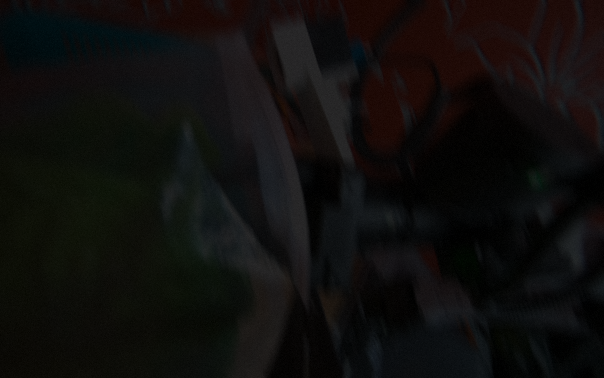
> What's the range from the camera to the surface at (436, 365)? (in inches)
22.0 inches
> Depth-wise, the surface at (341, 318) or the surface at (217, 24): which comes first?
the surface at (341, 318)
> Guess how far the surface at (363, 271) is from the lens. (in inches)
21.4 inches
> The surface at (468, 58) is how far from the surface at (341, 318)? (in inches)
23.1 inches
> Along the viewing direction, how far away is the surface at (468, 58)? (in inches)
17.7 inches
